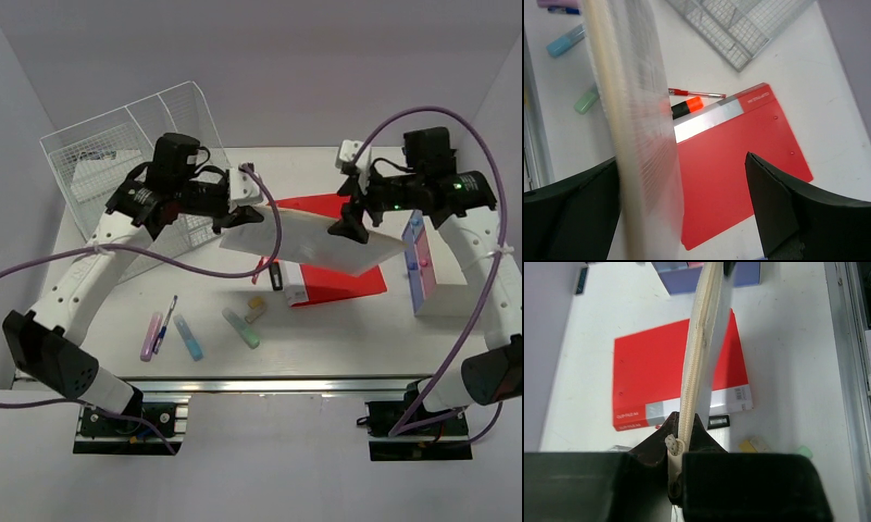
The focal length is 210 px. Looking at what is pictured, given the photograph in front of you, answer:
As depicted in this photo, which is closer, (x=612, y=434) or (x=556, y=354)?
(x=612, y=434)

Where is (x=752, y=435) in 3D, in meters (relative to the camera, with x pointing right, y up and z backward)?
(0.117, -0.082, -0.417)

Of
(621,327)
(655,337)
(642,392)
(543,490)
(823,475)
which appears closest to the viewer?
(543,490)

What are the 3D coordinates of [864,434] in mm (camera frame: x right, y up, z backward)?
(302, -72, -372)

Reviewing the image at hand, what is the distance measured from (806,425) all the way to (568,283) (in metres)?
0.760

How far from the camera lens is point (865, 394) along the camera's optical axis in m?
0.385

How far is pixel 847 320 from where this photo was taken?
42.8 centimetres

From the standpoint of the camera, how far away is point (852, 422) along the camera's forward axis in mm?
379

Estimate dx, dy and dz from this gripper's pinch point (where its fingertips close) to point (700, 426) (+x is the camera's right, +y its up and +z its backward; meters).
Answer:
(0.009, 0.000, 0.035)

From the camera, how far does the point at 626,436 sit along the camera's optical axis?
489 mm

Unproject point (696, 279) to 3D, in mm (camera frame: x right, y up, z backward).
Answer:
(8, 271, -497)

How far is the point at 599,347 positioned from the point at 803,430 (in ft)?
1.744

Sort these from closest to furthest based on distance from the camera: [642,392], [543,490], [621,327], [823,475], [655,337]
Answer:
[543,490] → [823,475] → [642,392] → [655,337] → [621,327]

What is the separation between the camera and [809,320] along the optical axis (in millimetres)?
446

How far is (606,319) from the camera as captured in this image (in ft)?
1.960

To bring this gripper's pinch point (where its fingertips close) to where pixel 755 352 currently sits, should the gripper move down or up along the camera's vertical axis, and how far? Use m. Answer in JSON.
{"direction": "up", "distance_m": 0.107}

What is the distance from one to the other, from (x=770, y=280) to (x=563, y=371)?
1.929 feet

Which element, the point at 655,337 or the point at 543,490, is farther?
the point at 655,337

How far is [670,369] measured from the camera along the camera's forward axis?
48.9 centimetres

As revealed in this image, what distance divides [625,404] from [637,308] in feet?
0.895

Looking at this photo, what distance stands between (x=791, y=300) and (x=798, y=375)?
0.580 ft

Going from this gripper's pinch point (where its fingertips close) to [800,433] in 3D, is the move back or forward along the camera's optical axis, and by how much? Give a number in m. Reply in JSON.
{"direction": "forward", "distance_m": 0.247}

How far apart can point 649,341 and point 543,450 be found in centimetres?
39.1

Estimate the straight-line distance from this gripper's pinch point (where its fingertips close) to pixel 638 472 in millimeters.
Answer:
105

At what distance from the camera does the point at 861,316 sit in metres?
0.414

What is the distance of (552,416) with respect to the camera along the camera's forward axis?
55.9cm

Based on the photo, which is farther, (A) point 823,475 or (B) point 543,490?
(A) point 823,475
